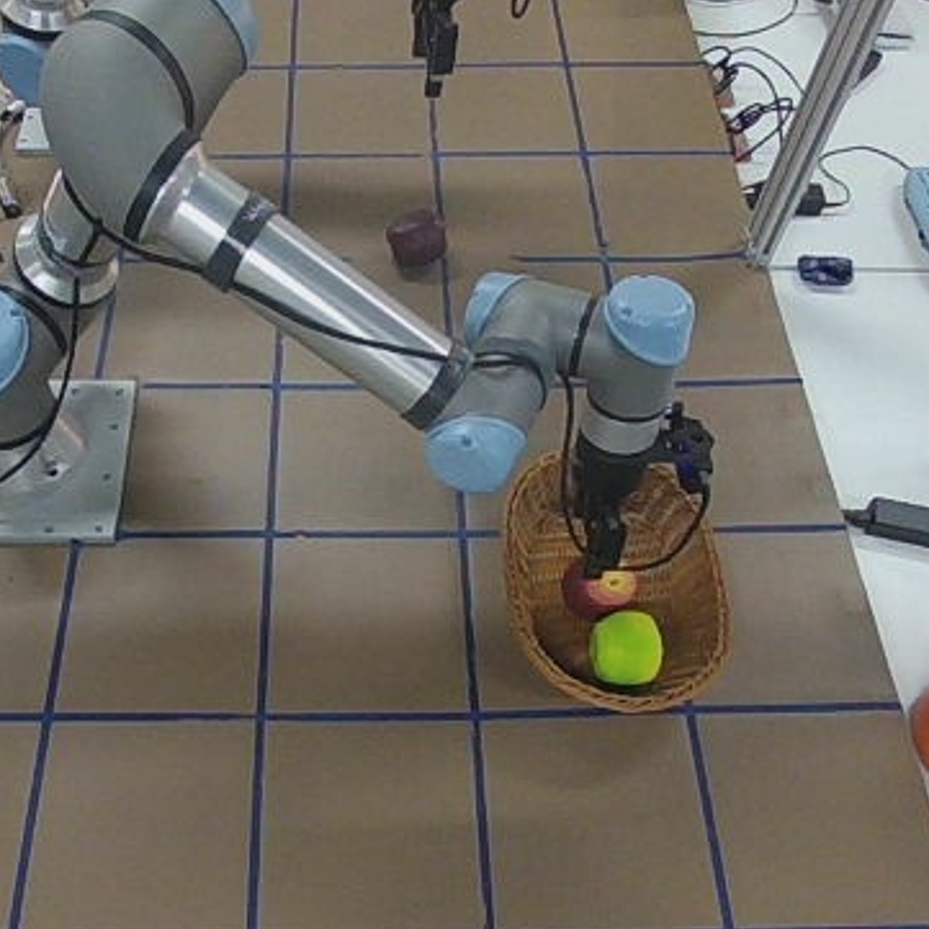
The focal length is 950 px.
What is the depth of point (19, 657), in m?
1.104
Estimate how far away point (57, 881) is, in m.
0.978
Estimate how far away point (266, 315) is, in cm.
75.8
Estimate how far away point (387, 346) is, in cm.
75.9
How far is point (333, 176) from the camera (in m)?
1.522
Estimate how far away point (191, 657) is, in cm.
110.3
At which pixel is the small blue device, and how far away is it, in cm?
(811, 268), 149.5 cm
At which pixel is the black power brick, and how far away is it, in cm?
(883, 515), 126.4 cm
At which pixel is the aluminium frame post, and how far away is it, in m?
(858, 32), 1.101 m
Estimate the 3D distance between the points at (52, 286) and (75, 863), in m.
0.630
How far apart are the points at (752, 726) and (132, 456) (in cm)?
82.2
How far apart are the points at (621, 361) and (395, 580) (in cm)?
42.4
